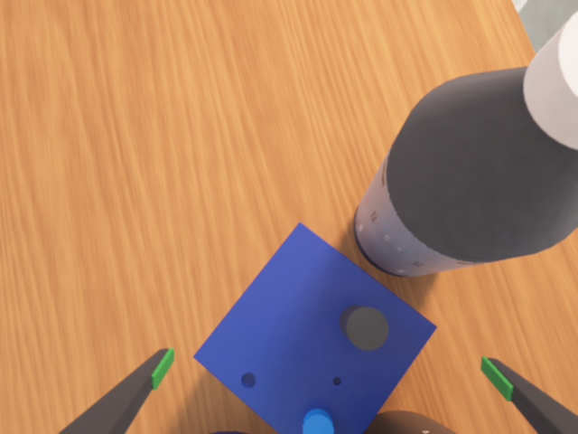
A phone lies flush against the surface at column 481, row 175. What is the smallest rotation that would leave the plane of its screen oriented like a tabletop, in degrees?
61 degrees

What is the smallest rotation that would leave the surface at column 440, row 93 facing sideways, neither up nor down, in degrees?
29 degrees

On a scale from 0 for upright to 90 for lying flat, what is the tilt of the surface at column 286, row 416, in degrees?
90 degrees

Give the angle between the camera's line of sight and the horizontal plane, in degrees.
78 degrees

